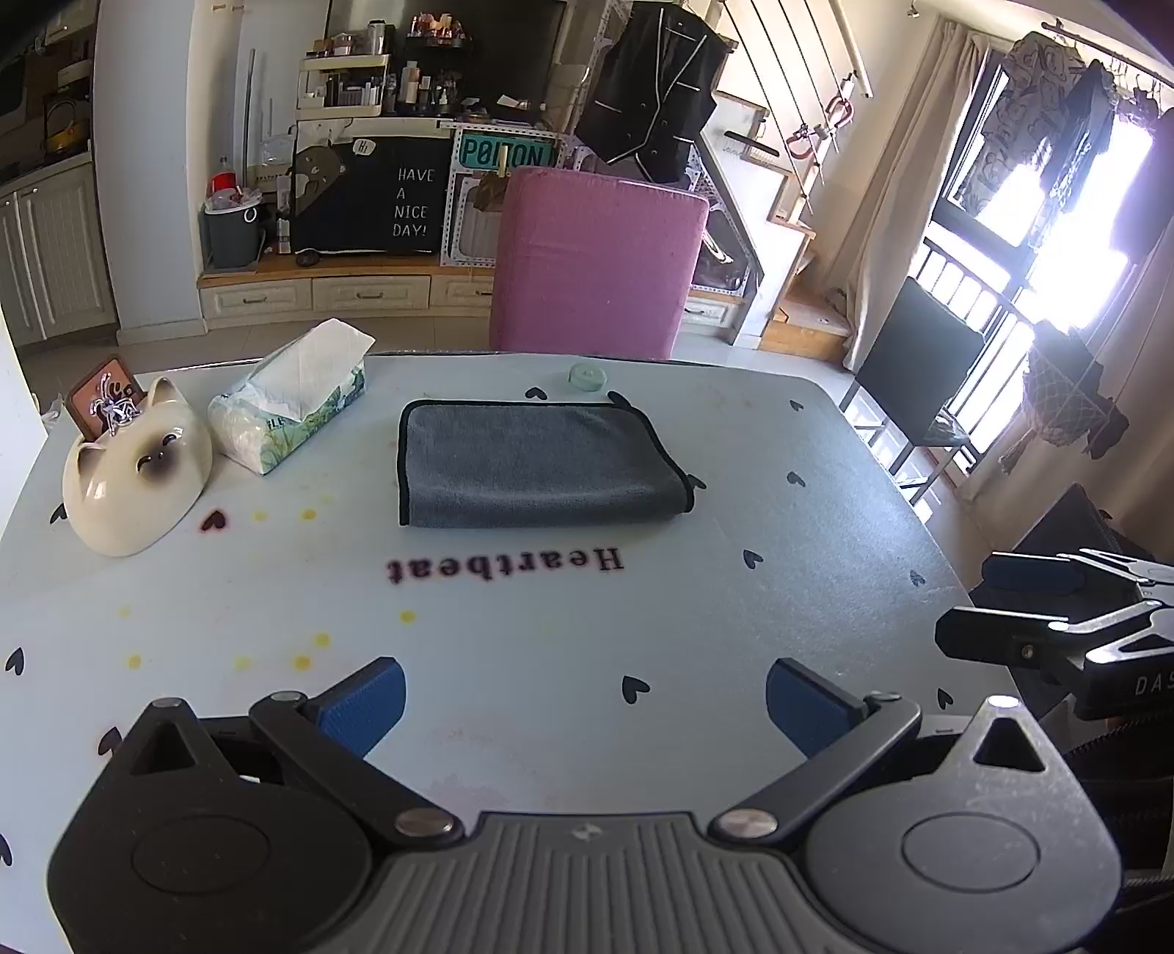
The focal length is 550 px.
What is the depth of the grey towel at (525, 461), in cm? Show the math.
Actual span ≈ 29.4 cm
Edge pixels: (397, 467), (668, 455)
Apparent span = √((668 - 397)² + (467 - 455)²) = 271 px
Distance = focal length · actual span / apparent span = 550 · 29.4 / 271 = 59.7 cm
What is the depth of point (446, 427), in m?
0.576
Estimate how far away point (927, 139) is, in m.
1.835
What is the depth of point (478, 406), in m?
0.614
